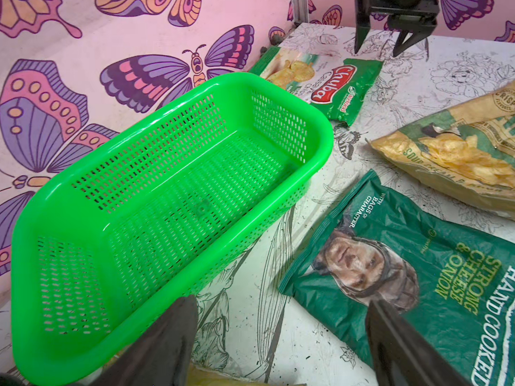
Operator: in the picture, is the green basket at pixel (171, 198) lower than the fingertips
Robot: no
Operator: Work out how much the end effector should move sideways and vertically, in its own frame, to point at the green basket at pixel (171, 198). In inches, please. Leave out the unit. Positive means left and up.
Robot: [+6.9, -4.5]
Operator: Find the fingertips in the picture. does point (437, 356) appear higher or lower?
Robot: lower
